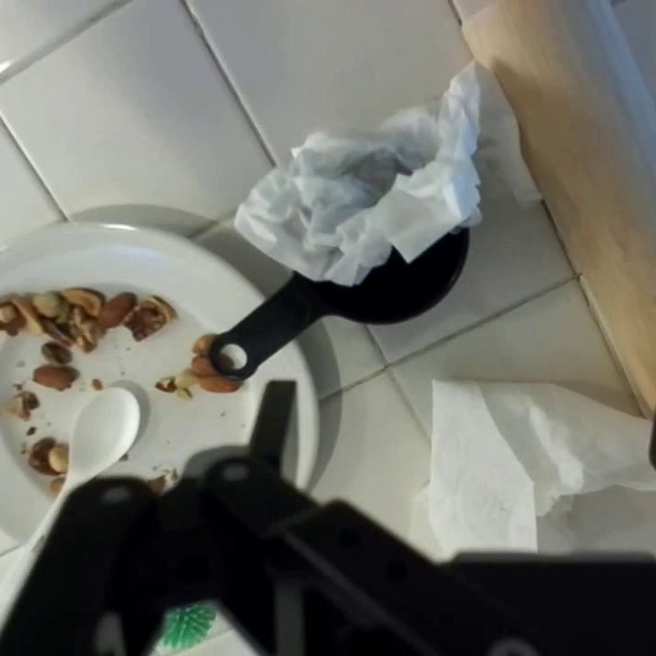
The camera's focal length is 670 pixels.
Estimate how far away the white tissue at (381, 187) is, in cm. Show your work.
True size ≈ 12.6 cm
Opposite edges: (253, 244), (517, 128)
Apparent size = sqrt((517 - 253)^2 + (244 - 128)^2) = 288 px
Depth = focal length * true size / apparent size = 670 * 12.6 / 288 = 29.3 cm
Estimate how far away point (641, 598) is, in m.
0.09
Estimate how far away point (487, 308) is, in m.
0.35
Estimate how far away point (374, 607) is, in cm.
7.9
